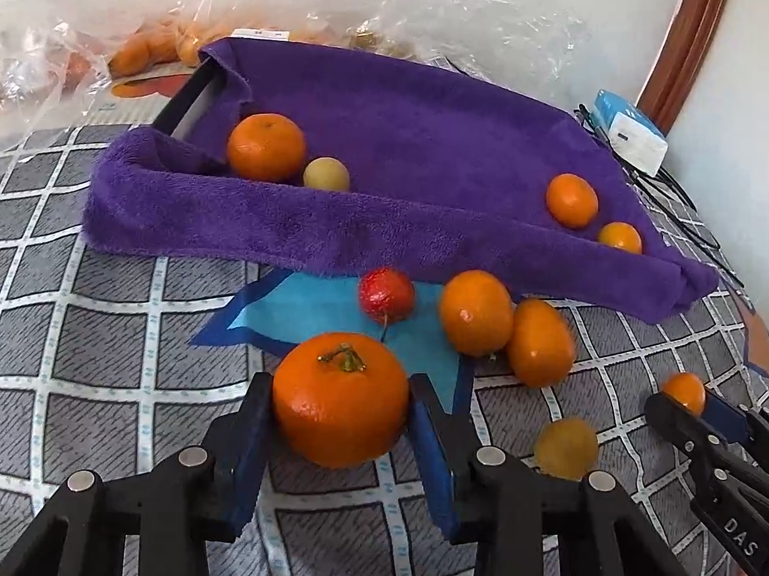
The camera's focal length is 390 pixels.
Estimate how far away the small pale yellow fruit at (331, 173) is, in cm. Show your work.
Physical size ≈ 2.2 cm
Edge pixels: (304, 172), (349, 175)
Apparent size = sqrt((349 - 304)^2 + (175 - 172)^2) = 45 px
Distance = focal length * physical size / apparent size = 390 * 2.2 / 45 = 19.1 cm
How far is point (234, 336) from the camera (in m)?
0.140
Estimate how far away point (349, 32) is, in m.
0.325
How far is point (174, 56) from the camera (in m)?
0.305
